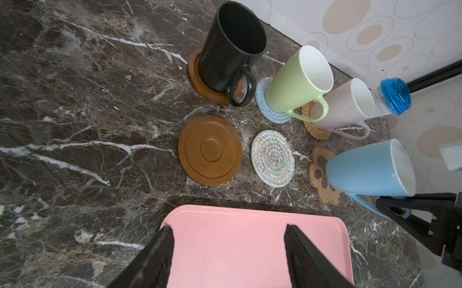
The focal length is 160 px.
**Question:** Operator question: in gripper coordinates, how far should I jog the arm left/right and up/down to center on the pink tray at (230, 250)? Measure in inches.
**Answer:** right 0.1 / down 6.1

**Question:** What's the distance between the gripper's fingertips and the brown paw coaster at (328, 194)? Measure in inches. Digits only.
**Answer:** 13.8

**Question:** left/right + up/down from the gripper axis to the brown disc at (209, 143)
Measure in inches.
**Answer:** left 1.2 / down 1.2

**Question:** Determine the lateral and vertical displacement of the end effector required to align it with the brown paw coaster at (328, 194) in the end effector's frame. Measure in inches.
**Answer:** right 8.7 / down 6.7

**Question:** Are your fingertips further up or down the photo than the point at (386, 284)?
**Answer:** up

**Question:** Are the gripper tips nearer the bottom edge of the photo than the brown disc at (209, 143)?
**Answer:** yes

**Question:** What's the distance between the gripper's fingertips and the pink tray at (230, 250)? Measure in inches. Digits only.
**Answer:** 7.0

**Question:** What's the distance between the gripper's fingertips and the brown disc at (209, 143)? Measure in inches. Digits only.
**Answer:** 7.1

